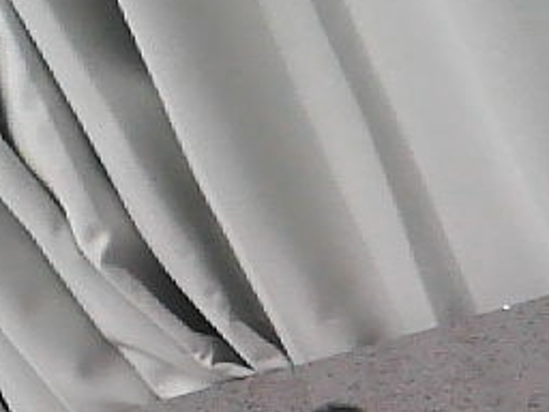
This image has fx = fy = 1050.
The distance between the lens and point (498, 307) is 68.8 cm.
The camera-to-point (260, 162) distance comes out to 66.9 cm.
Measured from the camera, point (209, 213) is 69.5 cm away.
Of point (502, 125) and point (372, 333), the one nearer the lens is point (502, 125).
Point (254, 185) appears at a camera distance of 67.1 cm.
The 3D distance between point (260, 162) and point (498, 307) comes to 18.5 cm.
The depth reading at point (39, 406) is 79.4 cm.
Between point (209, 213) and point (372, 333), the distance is 14.0 cm.
